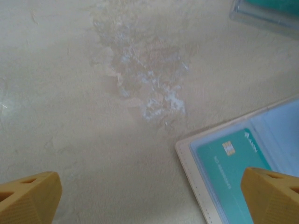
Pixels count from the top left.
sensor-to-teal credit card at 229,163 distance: 15.3 cm
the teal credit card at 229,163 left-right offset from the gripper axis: 6.8 cm right
